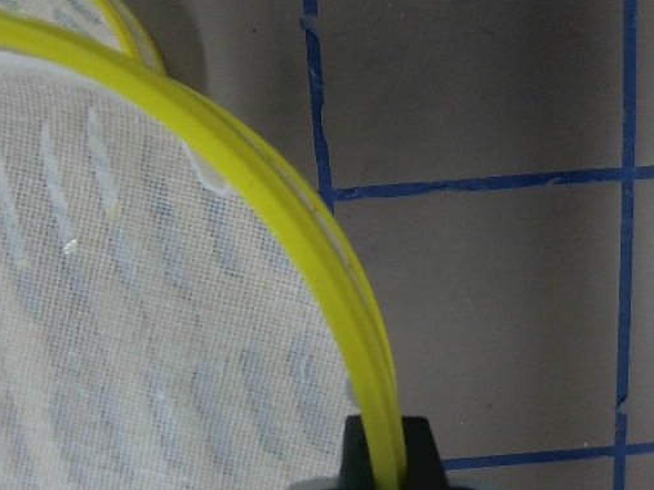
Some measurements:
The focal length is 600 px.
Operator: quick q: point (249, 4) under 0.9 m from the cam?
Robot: Yes.
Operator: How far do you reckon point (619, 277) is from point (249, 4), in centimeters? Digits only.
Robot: 35.6
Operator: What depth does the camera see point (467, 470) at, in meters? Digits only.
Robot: 0.510
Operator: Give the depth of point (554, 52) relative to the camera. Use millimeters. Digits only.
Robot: 441
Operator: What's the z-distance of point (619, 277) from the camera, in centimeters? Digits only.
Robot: 47.6
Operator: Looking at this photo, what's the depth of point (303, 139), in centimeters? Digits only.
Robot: 45.4
